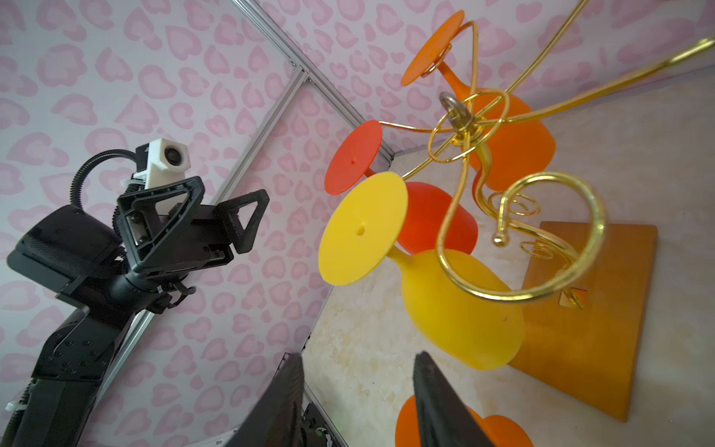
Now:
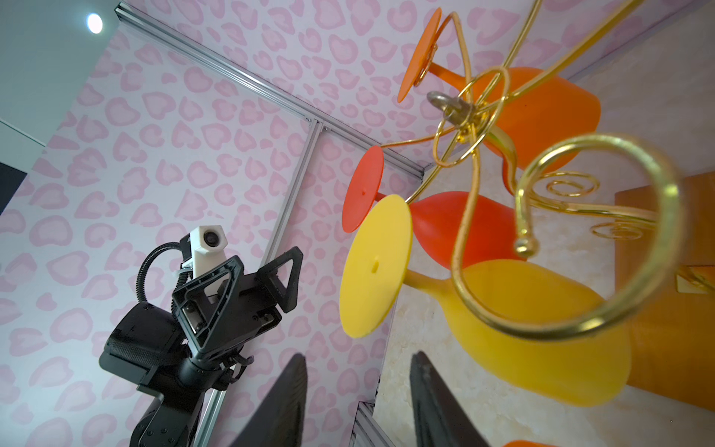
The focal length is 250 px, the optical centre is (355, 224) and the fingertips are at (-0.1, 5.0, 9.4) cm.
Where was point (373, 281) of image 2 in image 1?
[357, 242]
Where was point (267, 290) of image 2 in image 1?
[223, 226]
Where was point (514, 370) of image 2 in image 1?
[447, 335]
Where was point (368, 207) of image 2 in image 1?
[358, 176]
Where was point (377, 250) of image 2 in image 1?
[366, 217]
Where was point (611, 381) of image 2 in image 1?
[505, 353]
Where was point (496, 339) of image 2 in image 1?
[438, 309]
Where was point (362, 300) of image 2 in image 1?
[345, 257]
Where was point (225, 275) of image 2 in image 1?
[182, 194]
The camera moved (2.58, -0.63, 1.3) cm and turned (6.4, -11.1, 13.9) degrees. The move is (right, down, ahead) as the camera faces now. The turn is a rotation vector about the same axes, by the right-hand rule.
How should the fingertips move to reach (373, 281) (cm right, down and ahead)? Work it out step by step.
Same point in image 1: (357, 242)
Lens distortion: small
With the camera's turn undone = (357, 242) rotated by (-6.4, 11.1, -13.9) degrees = (414, 264)
Shift in x = 414 - 373 = 41 px
Pixels from centre = 414 - 355 = 59 px
Depth = (focal length · move right - pixels from centre · move ahead) / shift = (250 · 2.58 - 59 · 1.3) / 41 = (645 - 76.7) / 41 = 568.3 / 41 = 13.9 cm
Right of the camera ≈ 1.0 cm
Down from the camera ≈ 3.0 cm
Offset = (right, down, depth) - fingertips = (1.0, 3.0, 13.9) - (-0.1, 5.0, 9.4) = (1.1, -2.0, 4.5) cm
Would closing now pinch that exact spot? no
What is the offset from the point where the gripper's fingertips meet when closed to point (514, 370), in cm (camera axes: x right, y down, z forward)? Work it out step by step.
Same point in image 1: (447, 335)
Lens distortion: small, but non-square pixels can throw off triangulation
Depth by eye ≈ 15.0 cm
Right of the camera ≈ 9.5 cm
Down from the camera ≈ 8.2 cm
Offset = (right, down, depth) - fingertips = (9.5, 8.2, 15.0) - (-0.1, 5.0, 9.4) = (9.6, 3.2, 5.6) cm
Would closing now pinch that exact spot? no
